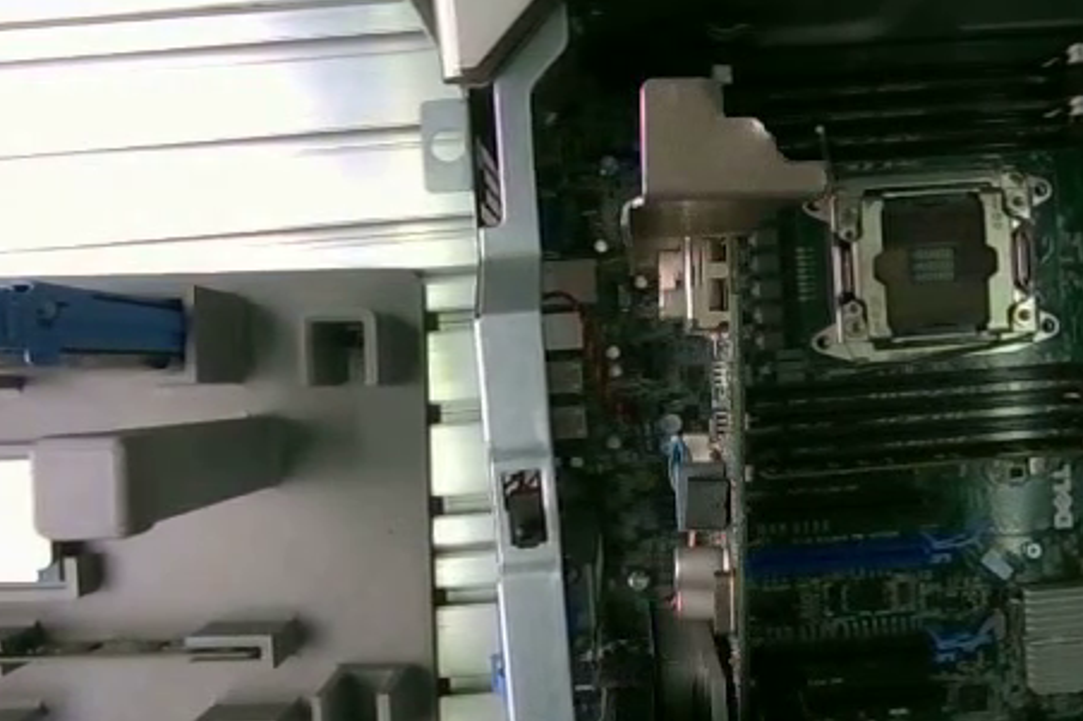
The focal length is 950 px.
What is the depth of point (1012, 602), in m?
0.391
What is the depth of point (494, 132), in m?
0.249
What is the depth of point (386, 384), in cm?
39.9
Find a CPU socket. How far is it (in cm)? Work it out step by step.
Position in the image: (928, 245)
Opposite edges: (833, 271), (1032, 260)
Apparent size = √((1032 − 833)² + (271 − 260)²) = 199 px
True size ≈ 8.2 cm
Distance from the camera = focal length × true size / apparent size = 950 × 8.2 / 199 = 39.1 cm
